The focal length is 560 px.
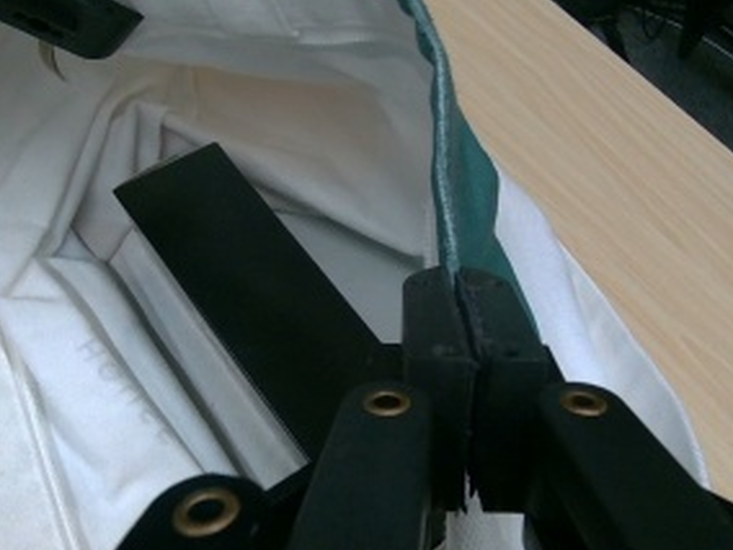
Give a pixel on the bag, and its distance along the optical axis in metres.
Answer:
(14, 293), 0.228 metres

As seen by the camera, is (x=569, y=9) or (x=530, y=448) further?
(x=569, y=9)

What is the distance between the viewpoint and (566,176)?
35.7 cm

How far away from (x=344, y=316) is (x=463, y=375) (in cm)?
14.3

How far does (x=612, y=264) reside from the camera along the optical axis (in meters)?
0.326

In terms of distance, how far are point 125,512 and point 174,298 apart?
9.8 centimetres

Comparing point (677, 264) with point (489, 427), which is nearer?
point (489, 427)

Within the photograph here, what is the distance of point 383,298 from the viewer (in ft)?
0.949

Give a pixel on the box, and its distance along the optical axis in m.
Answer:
(233,267), 0.223 m

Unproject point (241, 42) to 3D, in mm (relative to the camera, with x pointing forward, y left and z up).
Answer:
(207, 45, 84)

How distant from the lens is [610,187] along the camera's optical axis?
35.9 cm

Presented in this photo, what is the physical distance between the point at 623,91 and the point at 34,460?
16.76 inches

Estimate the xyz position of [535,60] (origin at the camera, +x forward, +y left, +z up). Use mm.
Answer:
(413, -127, 161)

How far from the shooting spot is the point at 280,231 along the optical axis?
23.3 cm

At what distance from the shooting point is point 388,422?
67 mm

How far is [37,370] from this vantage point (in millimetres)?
219

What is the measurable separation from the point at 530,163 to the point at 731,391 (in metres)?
0.178

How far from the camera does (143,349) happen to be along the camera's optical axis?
0.789 feet

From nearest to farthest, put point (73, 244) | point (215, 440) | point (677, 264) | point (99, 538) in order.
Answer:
1. point (99, 538)
2. point (215, 440)
3. point (73, 244)
4. point (677, 264)
